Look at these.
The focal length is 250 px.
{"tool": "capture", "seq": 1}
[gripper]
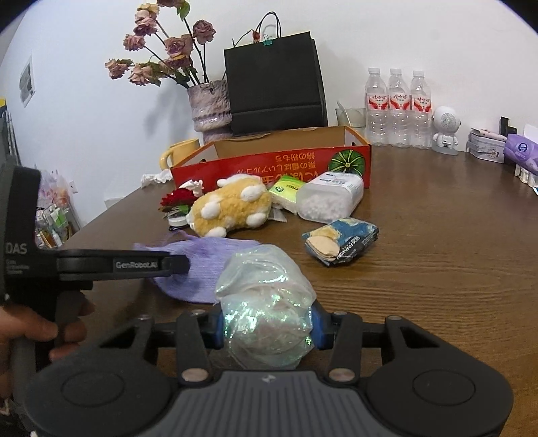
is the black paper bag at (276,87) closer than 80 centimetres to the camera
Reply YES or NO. YES
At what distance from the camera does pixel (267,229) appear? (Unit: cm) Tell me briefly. Roughly 31.7 centimetres.
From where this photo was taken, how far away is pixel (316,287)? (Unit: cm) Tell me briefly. About 21.8 centimetres.
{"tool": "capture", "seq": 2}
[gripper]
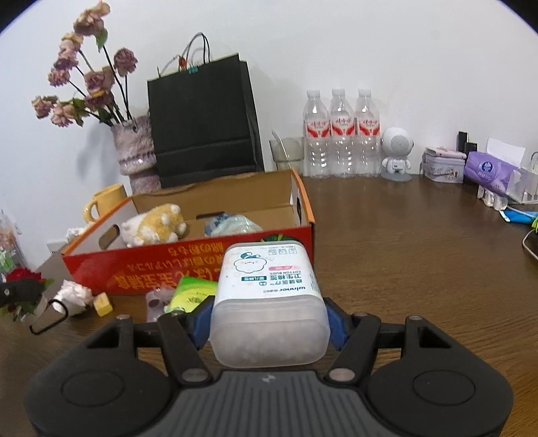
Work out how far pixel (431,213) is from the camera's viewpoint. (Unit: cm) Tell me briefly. That's 39.2 centimetres.
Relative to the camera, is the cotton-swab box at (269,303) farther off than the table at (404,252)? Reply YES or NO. NO
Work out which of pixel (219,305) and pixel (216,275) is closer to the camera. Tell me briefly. Pixel (219,305) is closer.
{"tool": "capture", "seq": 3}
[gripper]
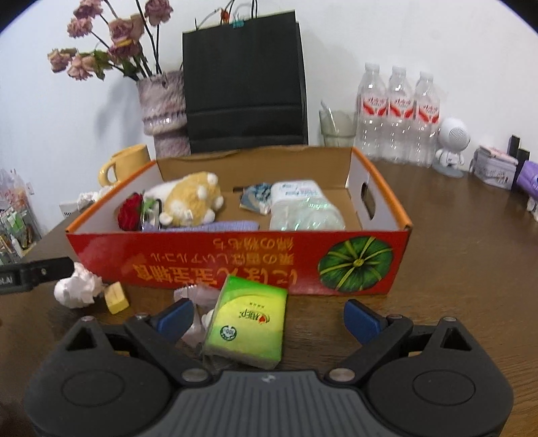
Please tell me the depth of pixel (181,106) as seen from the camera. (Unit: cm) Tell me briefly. It's about 50.6 centimetres away.
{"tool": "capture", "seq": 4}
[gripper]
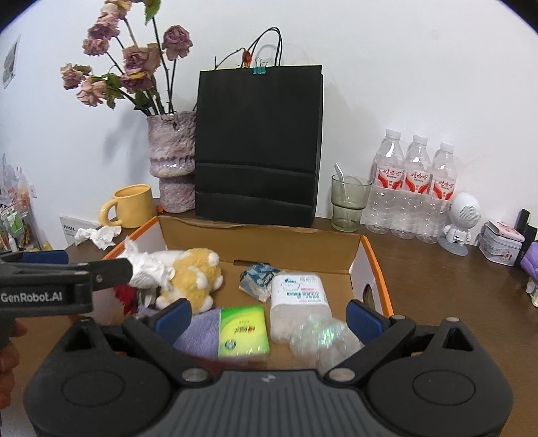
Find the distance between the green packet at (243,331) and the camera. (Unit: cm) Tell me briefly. Roughly 24.7 centimetres.
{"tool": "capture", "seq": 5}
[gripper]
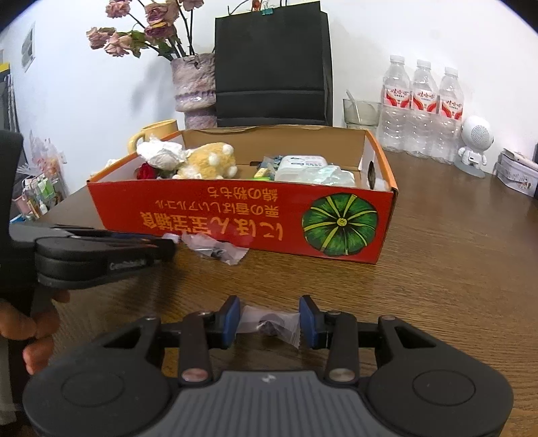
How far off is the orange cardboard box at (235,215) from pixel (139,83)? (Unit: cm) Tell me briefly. Close to 85.6 centimetres.
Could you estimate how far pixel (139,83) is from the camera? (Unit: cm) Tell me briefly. 68.5 centimetres, roughly.
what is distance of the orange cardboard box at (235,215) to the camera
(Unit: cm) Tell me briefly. Roughly 21.3 centimetres from the viewpoint.
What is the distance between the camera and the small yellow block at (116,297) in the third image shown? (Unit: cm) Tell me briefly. The small yellow block at (116,297) in the third image shown sits about 21.1 centimetres away.
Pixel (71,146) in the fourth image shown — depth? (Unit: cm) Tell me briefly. 74.2 centimetres, roughly.
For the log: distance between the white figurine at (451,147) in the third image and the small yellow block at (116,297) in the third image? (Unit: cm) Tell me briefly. I get 66.7 centimetres.
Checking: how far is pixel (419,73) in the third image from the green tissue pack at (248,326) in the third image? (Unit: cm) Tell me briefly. Looks like 62.3 centimetres.
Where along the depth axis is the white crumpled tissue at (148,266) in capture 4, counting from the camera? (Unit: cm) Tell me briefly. Roughly 25.0 centimetres.
